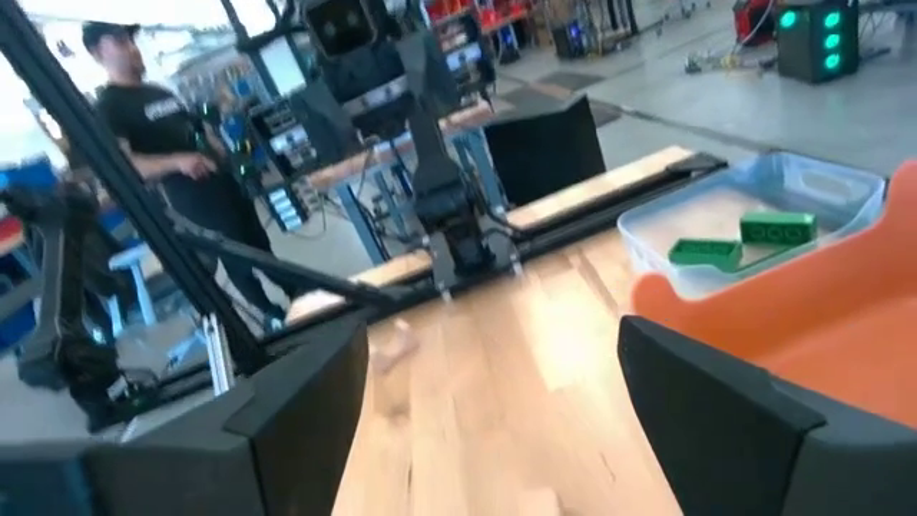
(1) Is the green block seen at <718, 252> positioned less than 0.3 m from the arm's fingertips?
Solution: No
